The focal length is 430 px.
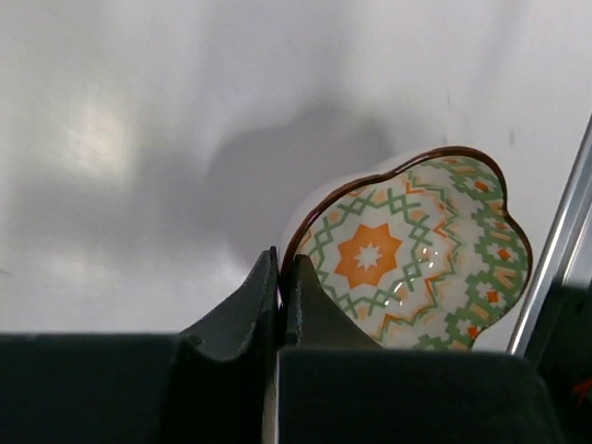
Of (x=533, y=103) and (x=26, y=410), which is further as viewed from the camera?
(x=533, y=103)

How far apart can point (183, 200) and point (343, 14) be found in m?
0.100

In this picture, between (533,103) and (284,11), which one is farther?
(533,103)

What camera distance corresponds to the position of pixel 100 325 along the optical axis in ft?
0.593

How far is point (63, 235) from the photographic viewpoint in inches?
6.59

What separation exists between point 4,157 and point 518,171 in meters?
0.227

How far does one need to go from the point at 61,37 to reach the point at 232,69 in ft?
0.197

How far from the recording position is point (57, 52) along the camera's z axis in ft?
0.492

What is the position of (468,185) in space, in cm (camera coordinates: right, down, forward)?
(6.7, -1.4, 16.3)

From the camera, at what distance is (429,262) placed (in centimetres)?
17.6

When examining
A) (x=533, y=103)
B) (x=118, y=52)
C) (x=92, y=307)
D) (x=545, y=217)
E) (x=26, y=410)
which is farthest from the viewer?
(x=545, y=217)

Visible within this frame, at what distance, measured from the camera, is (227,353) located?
0.222 ft

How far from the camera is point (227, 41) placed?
0.163 metres

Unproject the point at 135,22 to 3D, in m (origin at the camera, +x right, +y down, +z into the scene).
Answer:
(-0.058, -0.072, 0.154)

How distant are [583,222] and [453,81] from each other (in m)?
0.119

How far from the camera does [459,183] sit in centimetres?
16.3

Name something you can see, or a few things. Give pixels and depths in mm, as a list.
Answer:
- scalloped olive bowl [419, 249]: 176 mm

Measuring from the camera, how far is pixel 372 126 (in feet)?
0.617
